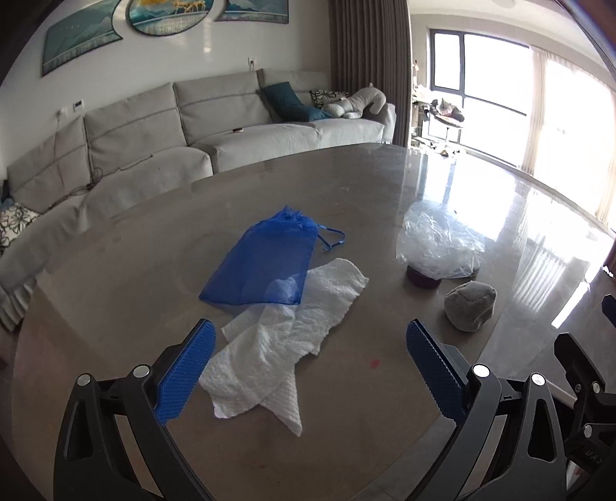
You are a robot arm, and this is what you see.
Need to know the nearer one: the spot at pixel (295, 301) or the spot at pixel (246, 97).
That would be the spot at pixel (295, 301).
How far off is the spot at pixel (157, 162) from whoever took this picture? In cm, please. No need to be exact.
Close to 93 centimeters.
How far into the scene is the spot at pixel (232, 121), counting from the camera? In cm, please. No need to be exact.
Around 150 centimeters.
Find the real distance, not the image one, between the spot at pixel (444, 113) and the spot at pixel (246, 97). In cm, please. No need to be exact.
It's about 267 centimeters.
What distance is the spot at pixel (444, 113) from the camera at? In cm, please. No need to be exact.
Depth: 246 centimeters.
the depth at the spot at pixel (268, 121)? In cm, please. No need to be exact.
About 167 centimeters from the camera.
I need to know: is the spot at pixel (501, 250) over 10 centimeters from the camera?
Yes.
